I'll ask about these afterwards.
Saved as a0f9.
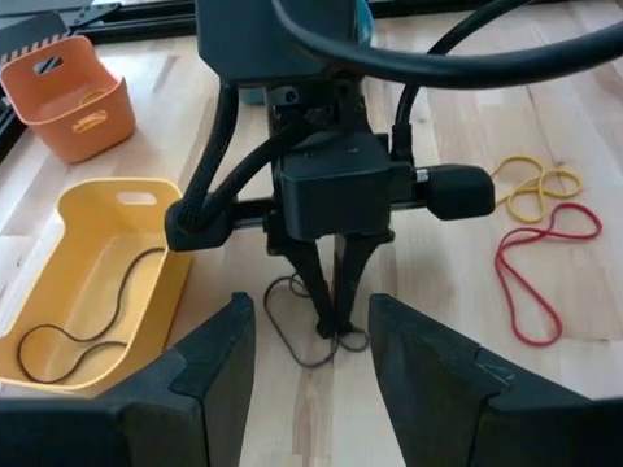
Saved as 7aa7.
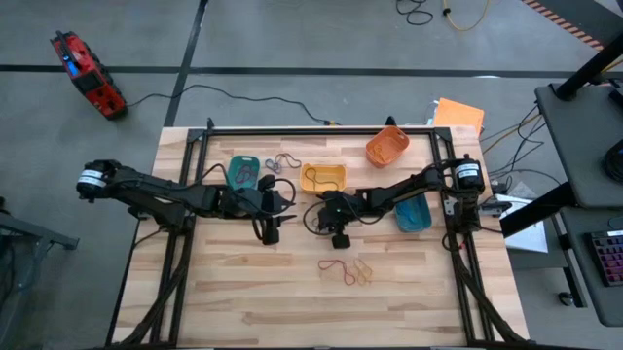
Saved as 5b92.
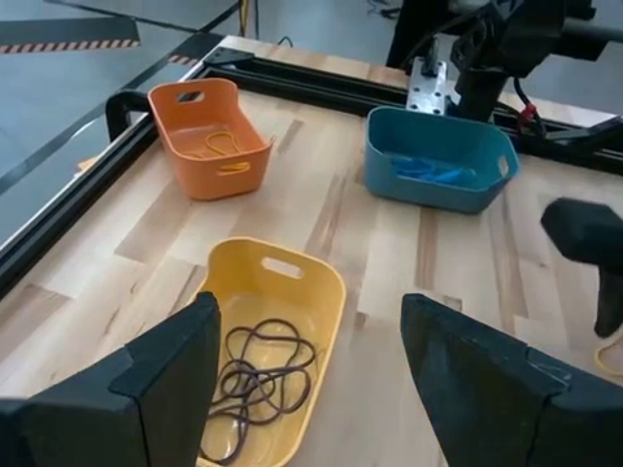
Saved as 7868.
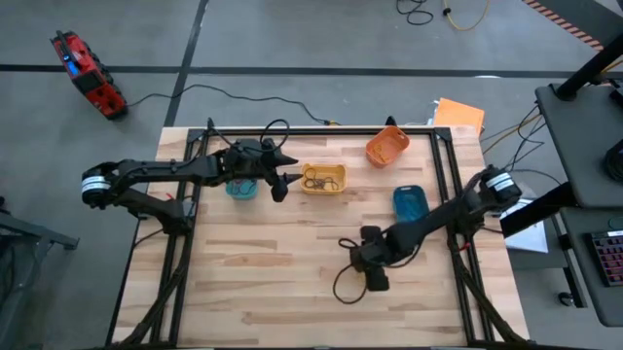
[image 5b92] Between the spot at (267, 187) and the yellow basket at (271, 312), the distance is 6.4 inches.
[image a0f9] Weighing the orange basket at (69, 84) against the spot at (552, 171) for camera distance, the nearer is the spot at (552, 171).
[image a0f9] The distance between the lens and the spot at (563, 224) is 12.7 inches.
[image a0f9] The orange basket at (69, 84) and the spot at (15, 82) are 2.4 inches apart.
